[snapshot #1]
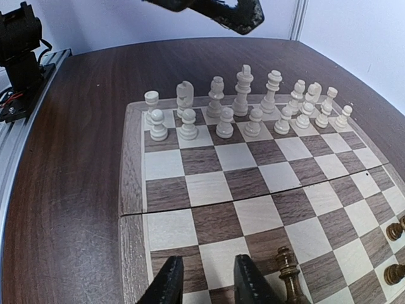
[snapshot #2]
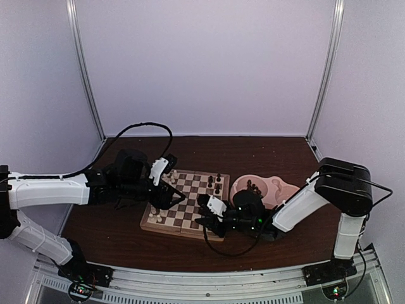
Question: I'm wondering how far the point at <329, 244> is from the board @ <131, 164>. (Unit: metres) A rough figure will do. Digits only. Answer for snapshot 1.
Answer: 0.17

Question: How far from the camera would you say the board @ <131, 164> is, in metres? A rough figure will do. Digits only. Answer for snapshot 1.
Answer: 0.17

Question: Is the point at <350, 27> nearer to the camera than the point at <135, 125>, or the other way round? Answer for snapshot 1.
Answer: point at <135, 125>

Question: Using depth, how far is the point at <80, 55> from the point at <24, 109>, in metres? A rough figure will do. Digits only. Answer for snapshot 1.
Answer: 0.24

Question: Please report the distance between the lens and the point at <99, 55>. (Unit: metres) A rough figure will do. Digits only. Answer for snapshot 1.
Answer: 0.41

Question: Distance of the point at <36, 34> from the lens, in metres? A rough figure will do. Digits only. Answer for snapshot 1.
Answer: 0.24

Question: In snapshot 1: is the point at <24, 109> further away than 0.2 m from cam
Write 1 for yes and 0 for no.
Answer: 1

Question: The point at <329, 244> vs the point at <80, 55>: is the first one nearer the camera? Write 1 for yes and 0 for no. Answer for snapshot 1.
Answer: 1

